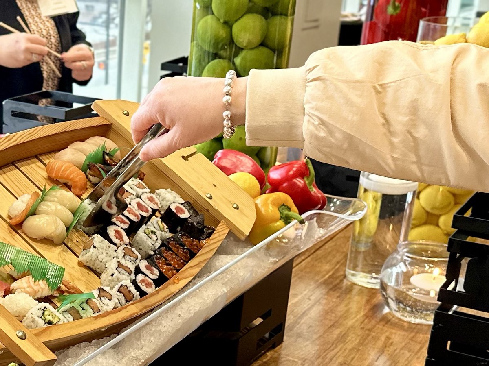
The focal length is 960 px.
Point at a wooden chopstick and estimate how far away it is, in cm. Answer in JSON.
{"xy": [47, 57], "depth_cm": 192.6}
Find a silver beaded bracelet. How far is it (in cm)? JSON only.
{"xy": [227, 102], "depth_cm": 97.3}
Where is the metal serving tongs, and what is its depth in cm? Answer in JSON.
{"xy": [117, 181], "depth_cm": 109.4}
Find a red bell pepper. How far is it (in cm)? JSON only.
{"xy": [297, 184], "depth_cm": 126.7}
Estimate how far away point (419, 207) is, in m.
1.388
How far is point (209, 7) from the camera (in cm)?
135.0
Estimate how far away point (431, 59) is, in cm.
92.6
